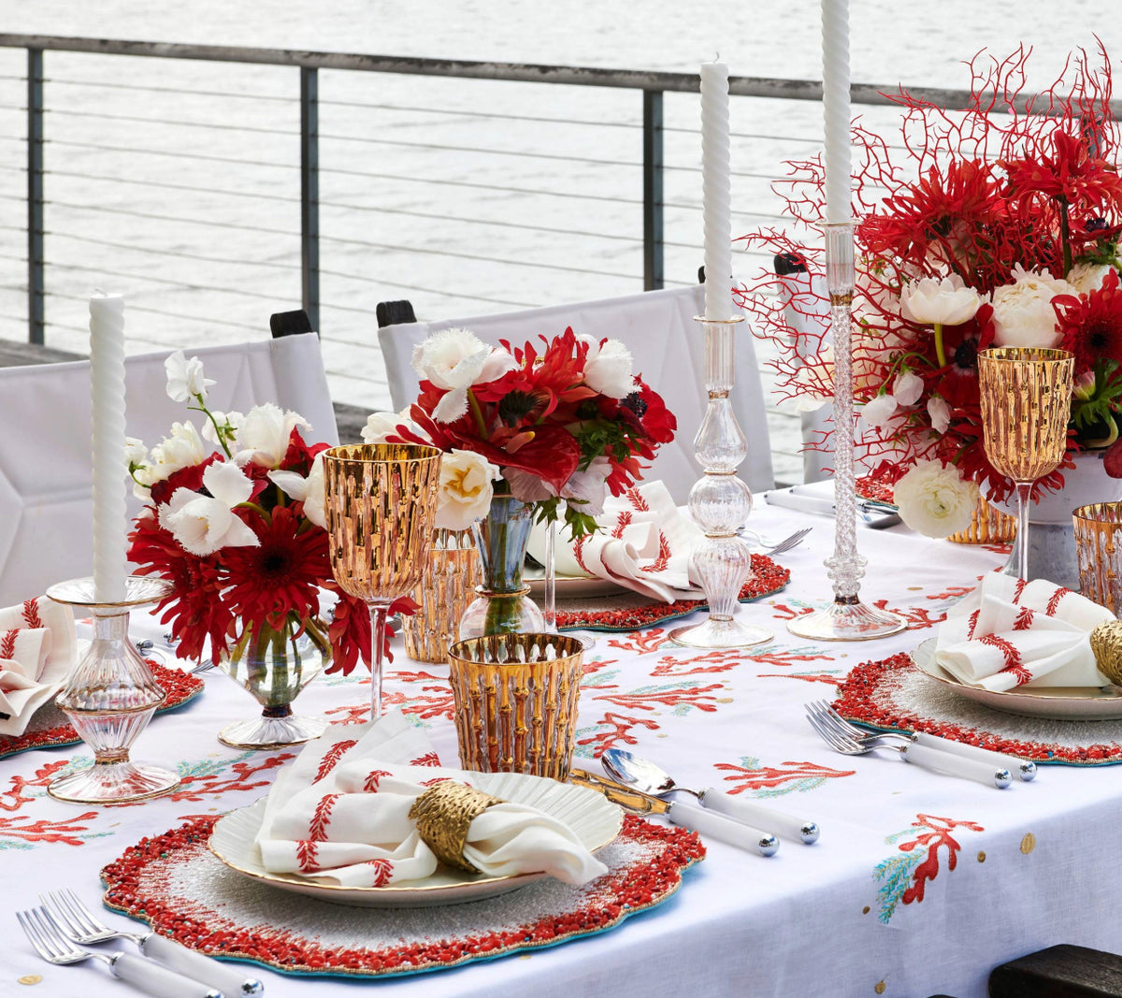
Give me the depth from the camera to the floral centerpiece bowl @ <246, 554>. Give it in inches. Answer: roughly 68.6 inches
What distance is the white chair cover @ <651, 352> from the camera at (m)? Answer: roughly 3.023 meters
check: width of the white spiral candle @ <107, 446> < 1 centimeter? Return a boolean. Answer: false
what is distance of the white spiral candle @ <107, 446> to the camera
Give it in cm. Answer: roughly 170.6 centimeters
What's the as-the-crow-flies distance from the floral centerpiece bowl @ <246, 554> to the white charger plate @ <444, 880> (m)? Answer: roughly 0.360 meters
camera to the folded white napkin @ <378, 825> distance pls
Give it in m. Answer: roughly 1.522 meters
